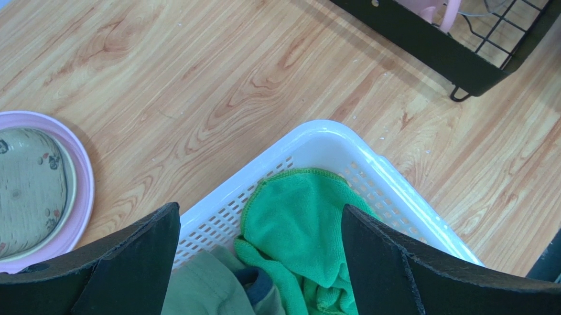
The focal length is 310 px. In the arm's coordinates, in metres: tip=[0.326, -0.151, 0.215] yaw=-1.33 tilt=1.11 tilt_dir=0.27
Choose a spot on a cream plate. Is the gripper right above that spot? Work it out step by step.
Cream plate: at (9, 193)
Going straight down, the gripper lands at: (271, 231)
Error right in the image ≈ -0.302 m
Error up in the image ≈ 0.042 m
Image right, in the arm's axes = (cos(yaw), sin(yaw)) = (cos(-1.33), sin(-1.33)) = (0.238, -0.971)
Image up, in the arm's axes = (-sin(yaw), cos(yaw)) = (0.971, 0.238)
Move = error right · image right + error up · image up = -0.302 · (0.238, -0.971) + 0.042 · (0.971, 0.238) = (-0.031, 0.303) m
New position = tip + move = (0.326, -0.151) + (-0.031, 0.303) = (0.295, 0.152) m
Distance to move = √((-0.031)² + 0.303²) = 0.305 m
Lined up (within 0.02 m)? 0.305 ≥ 0.02, so no
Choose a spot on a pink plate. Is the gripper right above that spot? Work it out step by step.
Pink plate: at (84, 179)
Going straight down, the gripper lands at: (271, 231)
Error right in the image ≈ -0.206 m
Error up in the image ≈ 0.057 m
Image right, in the arm's axes = (cos(yaw), sin(yaw)) = (cos(-1.33), sin(-1.33)) = (0.238, -0.971)
Image up, in the arm's axes = (-sin(yaw), cos(yaw)) = (0.971, 0.238)
Move = error right · image right + error up · image up = -0.206 · (0.238, -0.971) + 0.057 · (0.971, 0.238) = (0.006, 0.214) m
New position = tip + move = (0.326, -0.151) + (0.006, 0.214) = (0.332, 0.063) m
Distance to move = √(0.006² + 0.214²) = 0.214 m
Lined up (within 0.02 m)? 0.214 ≥ 0.02, so no
